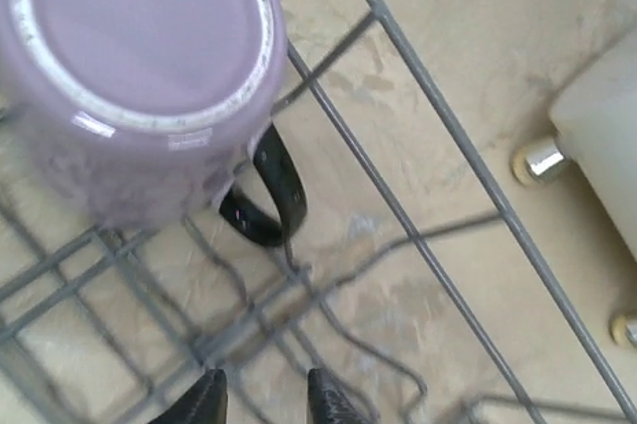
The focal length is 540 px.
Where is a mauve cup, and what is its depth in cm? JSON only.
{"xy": [142, 63], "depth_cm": 14.2}
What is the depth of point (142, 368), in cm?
22.5
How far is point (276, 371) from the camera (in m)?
0.248
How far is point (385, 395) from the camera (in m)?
0.269
